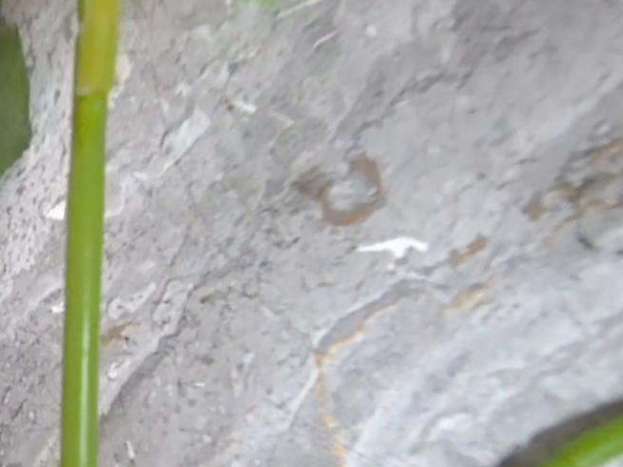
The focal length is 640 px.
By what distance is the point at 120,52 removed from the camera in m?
0.138

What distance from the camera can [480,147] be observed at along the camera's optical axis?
14.7 centimetres

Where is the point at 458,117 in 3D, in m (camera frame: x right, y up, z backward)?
(0.026, 0.020, -0.147)

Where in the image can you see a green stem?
(81, 339)

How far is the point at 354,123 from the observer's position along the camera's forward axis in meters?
0.144

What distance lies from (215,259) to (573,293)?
6.7cm

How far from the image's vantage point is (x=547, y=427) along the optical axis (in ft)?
0.463

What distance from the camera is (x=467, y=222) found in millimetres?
144

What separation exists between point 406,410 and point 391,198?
0.129ft

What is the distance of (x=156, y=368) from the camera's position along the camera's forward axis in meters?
0.130

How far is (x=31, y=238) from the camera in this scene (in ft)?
0.423

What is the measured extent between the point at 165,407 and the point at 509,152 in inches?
3.21

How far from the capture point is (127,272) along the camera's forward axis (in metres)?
0.132

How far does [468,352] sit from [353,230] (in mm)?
31

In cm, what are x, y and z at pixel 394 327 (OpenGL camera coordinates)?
(1.4, -1.8, -13.9)
